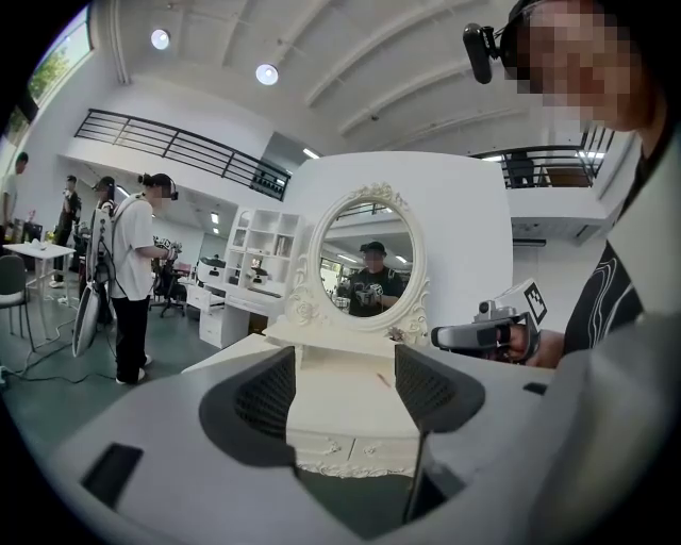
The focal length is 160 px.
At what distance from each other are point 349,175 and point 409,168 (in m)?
0.87

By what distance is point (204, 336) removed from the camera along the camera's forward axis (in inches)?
61.62

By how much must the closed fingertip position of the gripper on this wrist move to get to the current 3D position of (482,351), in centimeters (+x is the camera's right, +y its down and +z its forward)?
(16.3, 4.8, 3.7)

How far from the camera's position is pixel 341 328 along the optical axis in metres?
0.69

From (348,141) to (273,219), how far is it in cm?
462.3

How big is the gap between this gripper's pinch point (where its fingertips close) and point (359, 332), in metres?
0.62

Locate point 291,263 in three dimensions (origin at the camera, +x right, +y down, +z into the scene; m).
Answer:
(-0.689, -0.082, 2.067)

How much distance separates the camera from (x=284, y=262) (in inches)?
88.03

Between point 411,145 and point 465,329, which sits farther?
point 411,145

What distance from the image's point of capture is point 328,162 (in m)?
2.43

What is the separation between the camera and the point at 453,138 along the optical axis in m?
3.41

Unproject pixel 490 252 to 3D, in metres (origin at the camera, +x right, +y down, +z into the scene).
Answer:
(0.793, -0.091, 0.685)

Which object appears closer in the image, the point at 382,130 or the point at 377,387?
the point at 377,387

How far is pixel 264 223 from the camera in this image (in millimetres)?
2192

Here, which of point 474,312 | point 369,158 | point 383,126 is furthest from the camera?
point 383,126

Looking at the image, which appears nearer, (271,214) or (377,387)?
(377,387)

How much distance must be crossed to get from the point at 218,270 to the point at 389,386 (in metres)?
2.89

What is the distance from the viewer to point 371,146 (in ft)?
15.36

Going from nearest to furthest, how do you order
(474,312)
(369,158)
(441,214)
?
(474,312) < (441,214) < (369,158)

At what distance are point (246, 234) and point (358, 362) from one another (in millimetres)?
2183

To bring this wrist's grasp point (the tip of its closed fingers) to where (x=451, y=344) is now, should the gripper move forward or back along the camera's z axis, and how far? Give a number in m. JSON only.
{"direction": "forward", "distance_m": 0.045}

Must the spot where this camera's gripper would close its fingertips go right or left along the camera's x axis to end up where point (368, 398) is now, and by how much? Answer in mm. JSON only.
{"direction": "right", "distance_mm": 69}

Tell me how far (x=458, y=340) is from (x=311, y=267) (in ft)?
2.01

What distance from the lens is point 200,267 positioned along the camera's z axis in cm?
213.0

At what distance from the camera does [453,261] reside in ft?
2.62

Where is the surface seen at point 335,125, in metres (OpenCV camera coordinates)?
(-0.246, -4.891, 4.331)

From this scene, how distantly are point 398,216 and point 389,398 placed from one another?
2.536 feet
